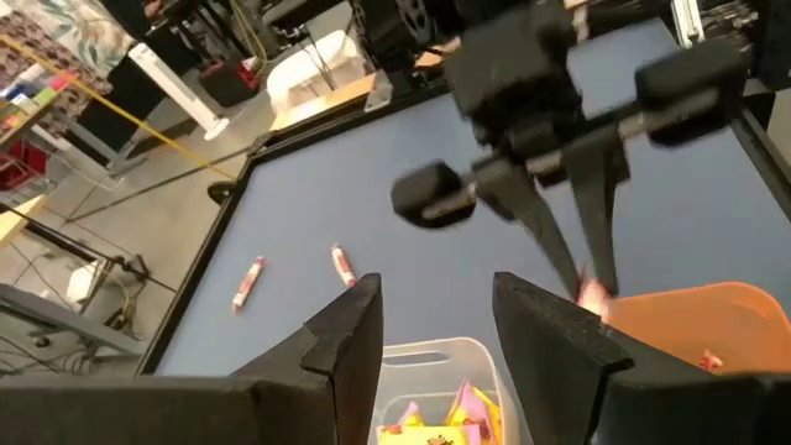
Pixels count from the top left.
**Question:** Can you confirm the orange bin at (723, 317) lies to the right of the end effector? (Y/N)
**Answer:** Y.

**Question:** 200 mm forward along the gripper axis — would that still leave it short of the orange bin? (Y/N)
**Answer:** N.

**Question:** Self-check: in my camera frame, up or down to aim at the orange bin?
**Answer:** Down.

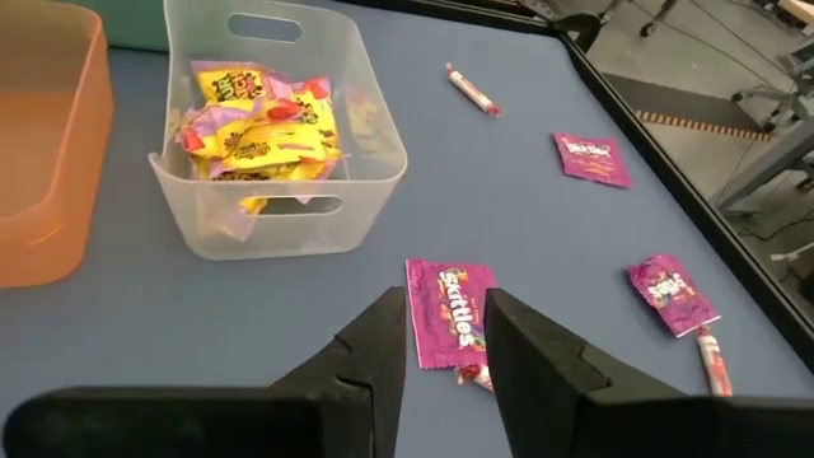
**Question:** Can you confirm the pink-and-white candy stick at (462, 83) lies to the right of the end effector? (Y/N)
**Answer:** Y.

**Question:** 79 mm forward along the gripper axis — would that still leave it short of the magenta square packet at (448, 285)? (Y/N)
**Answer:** Y.

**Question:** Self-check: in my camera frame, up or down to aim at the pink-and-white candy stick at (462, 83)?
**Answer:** Up.

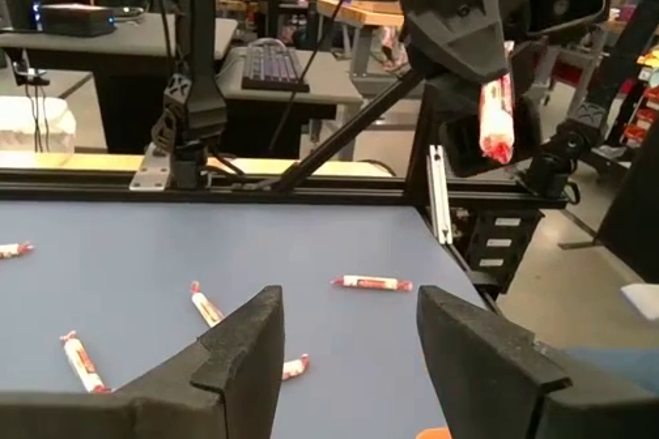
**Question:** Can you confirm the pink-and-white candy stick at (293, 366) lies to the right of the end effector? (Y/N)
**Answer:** N.

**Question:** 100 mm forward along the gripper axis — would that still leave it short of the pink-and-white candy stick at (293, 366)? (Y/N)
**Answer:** Y.

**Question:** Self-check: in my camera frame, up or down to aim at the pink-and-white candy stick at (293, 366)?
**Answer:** Down.

